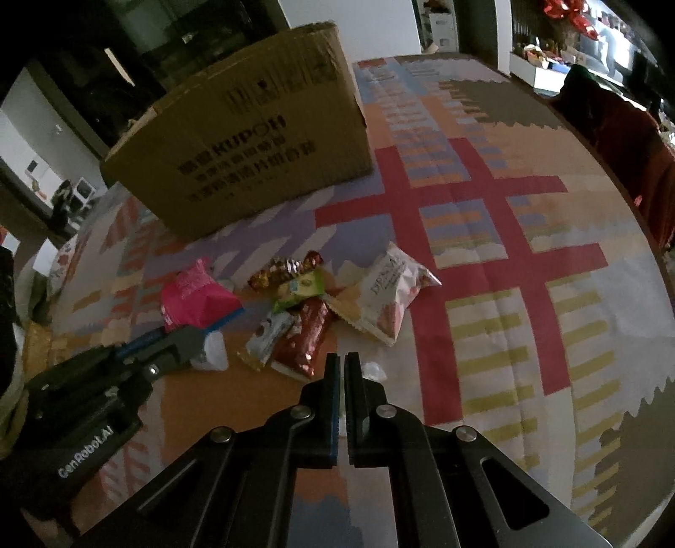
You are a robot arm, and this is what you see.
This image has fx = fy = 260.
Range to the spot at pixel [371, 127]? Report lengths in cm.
About 28.0cm

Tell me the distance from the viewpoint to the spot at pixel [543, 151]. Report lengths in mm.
About 203mm

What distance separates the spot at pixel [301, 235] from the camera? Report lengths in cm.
About 23.0cm

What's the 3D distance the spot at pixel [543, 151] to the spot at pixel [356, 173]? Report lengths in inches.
About 9.1in

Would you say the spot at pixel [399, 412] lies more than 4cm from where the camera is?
Yes

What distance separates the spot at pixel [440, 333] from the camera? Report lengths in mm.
About 165mm

